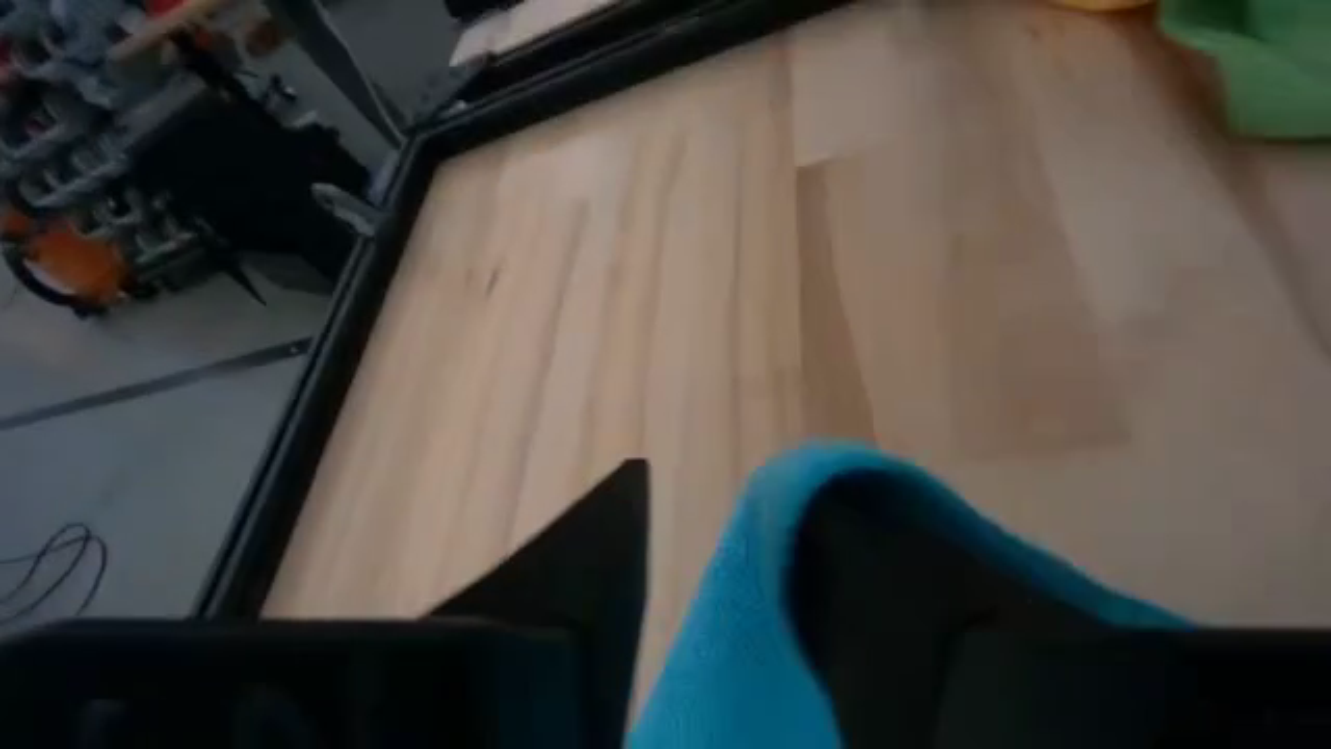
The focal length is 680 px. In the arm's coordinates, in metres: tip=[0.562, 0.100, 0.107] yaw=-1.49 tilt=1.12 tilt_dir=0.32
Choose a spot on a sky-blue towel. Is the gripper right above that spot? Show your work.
Sky-blue towel: at (774, 546)
Spot straight below the gripper: (877, 674)
Error right in the image ~ 0.005 m (measured parallel to the ground, though from here the point appears left of the landing spot)
Error up in the image ~ -0.007 m (measured parallel to the ground, though from here the point appears above the landing spot)
Image right, in the arm's axes = (cos(yaw), sin(yaw)) = (cos(-1.49), sin(-1.49)) = (0.081, -0.997)
Image up, in the arm's axes = (-sin(yaw), cos(yaw)) = (0.997, 0.081)
Move = error right * image right + error up * image up = 0.005 * (0.081, -0.997) + (-0.007) * (0.997, 0.081) = (-0.007, -0.006) m
Goal = tip + move = (0.562, 0.100) + (-0.007, -0.006) = (0.555, 0.094) m
Distance to move = sqrt((-0.007)**2 + (-0.006)**2) = 0.009 m
Lined up (within 0.02 m)? 0.009 < 0.02, so yes
